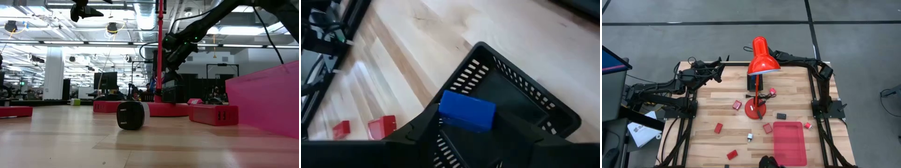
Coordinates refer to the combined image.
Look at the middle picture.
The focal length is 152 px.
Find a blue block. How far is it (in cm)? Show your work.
Position in the image: (467, 110)
Edge pixels: (439, 105), (493, 120)
Apparent size = sqrt((493 - 439)^2 + (120 - 105)^2) = 56 px
Actual size: about 3.4 cm
Distance = focal length * actual size / apparent size = 152 * 3.4 / 56 = 9.2 cm
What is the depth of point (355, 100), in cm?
40.6
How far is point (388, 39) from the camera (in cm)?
34.6
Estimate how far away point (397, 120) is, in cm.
30.0
